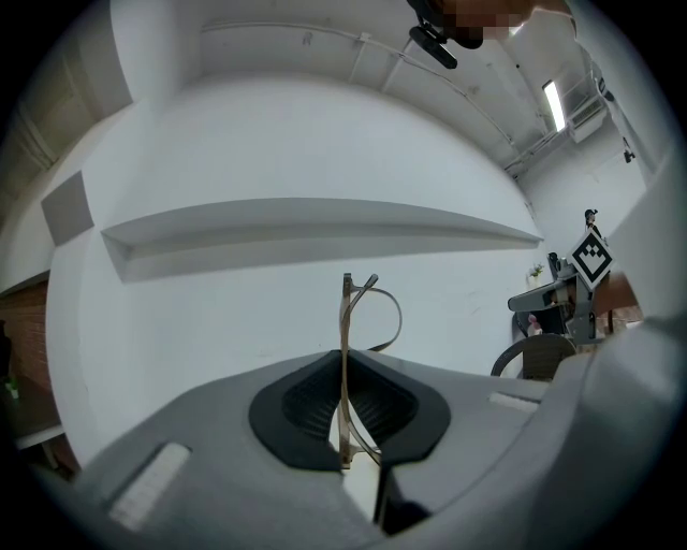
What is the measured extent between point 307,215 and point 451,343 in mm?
884

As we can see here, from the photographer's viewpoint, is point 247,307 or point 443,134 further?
point 443,134

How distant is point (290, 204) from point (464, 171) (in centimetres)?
142.0

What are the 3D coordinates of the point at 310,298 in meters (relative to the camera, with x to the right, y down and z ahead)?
(-0.115, 0.089, 0.554)

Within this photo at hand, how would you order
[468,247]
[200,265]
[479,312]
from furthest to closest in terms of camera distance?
[468,247]
[479,312]
[200,265]

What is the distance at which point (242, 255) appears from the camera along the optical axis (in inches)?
20.55

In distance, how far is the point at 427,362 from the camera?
61.5 cm

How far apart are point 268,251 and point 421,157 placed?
1008mm

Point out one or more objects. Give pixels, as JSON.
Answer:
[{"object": "thin-framed glasses", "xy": [354, 323]}]

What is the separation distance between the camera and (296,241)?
1.969ft

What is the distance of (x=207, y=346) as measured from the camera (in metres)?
0.402

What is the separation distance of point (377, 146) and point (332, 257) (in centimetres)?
62.0

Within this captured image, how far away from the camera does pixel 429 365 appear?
2.023ft

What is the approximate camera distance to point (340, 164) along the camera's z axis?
56.3 cm

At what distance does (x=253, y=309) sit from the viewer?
0.484 meters

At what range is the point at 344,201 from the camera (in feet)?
1.738

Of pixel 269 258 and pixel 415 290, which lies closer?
pixel 269 258

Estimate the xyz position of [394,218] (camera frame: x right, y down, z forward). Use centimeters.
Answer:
(23.5, -25.1, 71.2)
